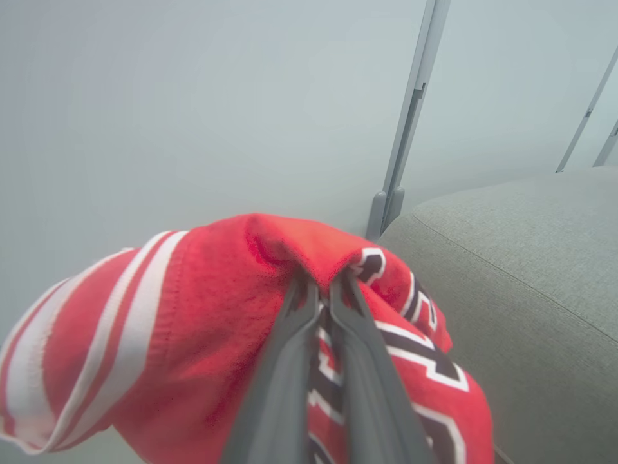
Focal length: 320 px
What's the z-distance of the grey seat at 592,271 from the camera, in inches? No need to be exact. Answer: About 14 in
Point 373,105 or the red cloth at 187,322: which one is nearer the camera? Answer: The red cloth at 187,322
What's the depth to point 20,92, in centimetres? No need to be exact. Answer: About 38 cm
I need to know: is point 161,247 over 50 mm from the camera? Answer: Yes
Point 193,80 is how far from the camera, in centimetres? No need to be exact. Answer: About 48 cm
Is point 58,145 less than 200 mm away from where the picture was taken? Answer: No
